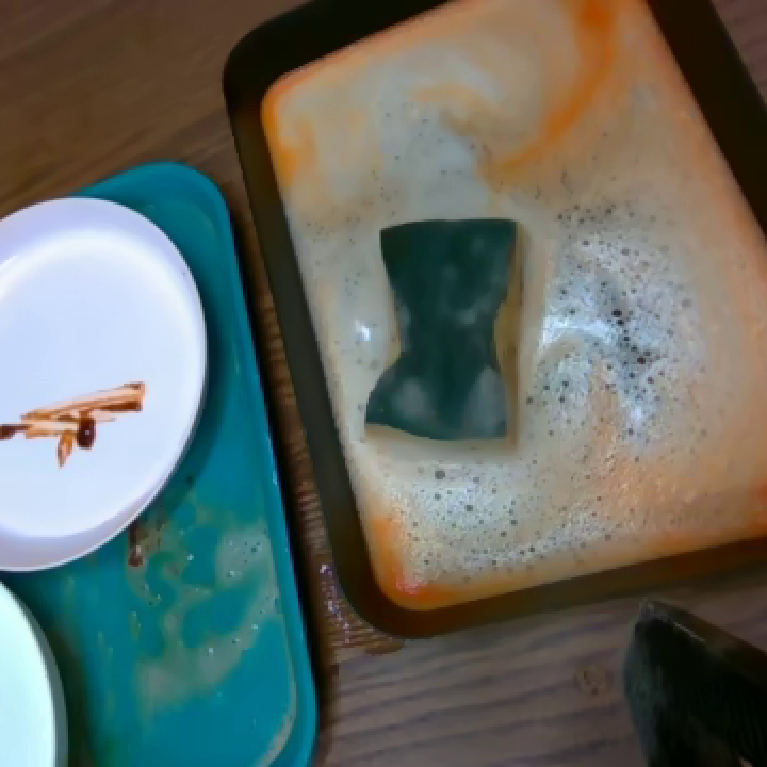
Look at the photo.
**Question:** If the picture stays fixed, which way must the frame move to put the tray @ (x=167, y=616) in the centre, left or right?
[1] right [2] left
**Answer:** [2]

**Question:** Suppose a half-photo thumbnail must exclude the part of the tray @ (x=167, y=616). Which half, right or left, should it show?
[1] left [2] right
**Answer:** [2]

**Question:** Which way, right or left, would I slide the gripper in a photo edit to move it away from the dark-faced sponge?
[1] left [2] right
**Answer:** [1]

